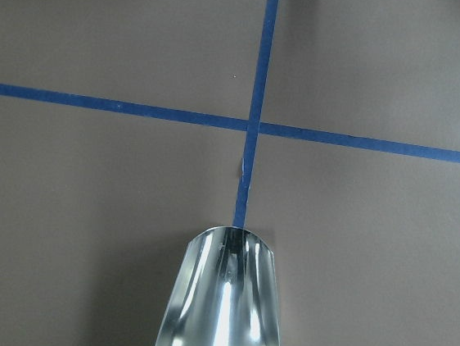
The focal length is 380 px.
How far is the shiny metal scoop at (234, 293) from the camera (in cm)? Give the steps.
Actual size ≈ 8.6 cm
Edges: (172, 293), (276, 293)
Apparent size = 276 − 172 = 104 px
Depth = focal length × actual size ÷ apparent size = 380 × 8.6 ÷ 104 = 31.4 cm
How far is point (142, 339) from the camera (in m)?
0.328
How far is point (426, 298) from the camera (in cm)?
33.7
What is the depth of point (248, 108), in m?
0.336
